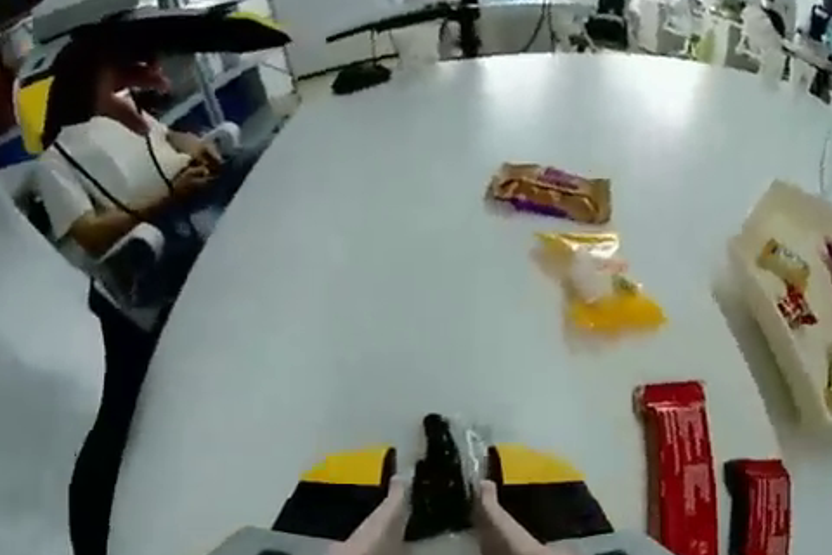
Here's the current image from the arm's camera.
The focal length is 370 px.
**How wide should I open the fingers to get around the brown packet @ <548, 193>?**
3.0cm.

